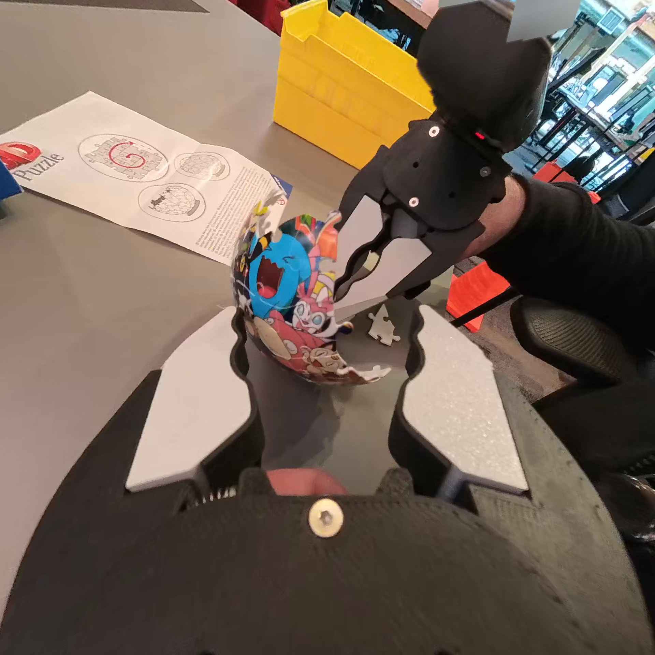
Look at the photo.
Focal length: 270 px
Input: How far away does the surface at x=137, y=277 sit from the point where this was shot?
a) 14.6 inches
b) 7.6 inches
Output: b
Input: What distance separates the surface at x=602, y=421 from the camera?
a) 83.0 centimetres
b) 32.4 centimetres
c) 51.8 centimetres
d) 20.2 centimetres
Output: d
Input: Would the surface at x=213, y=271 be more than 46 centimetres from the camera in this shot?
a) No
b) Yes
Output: a
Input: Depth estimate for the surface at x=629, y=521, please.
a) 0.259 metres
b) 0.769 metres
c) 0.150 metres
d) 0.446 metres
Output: c
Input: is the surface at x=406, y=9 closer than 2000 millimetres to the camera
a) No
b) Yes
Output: b
